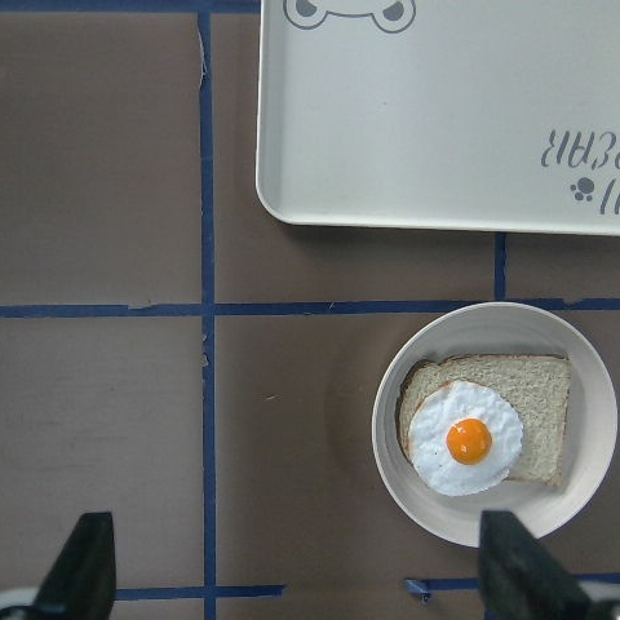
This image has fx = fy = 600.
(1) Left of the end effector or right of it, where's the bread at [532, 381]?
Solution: Right
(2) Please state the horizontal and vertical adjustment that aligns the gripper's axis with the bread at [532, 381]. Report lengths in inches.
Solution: Right by 8.6 inches; down by 1.4 inches
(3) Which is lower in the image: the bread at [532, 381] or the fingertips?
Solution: The fingertips
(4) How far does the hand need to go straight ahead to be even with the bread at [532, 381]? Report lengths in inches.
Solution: About 12.8 inches
